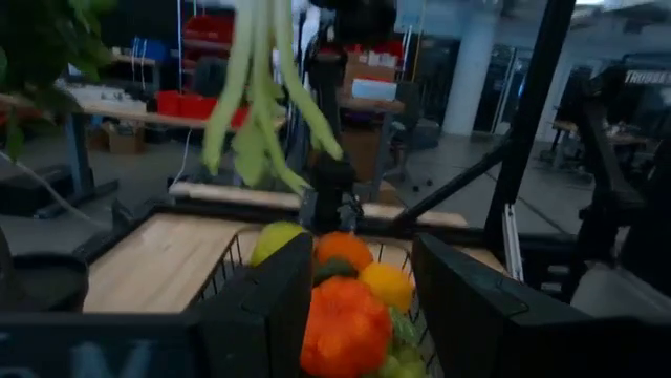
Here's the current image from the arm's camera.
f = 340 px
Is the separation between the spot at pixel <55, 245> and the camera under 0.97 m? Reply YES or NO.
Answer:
NO
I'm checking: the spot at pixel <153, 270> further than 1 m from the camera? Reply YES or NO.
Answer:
NO
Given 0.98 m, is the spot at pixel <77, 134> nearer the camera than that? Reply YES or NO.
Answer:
NO
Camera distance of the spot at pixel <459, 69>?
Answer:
4.94 m
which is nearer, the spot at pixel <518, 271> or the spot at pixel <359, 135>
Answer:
the spot at pixel <518, 271>
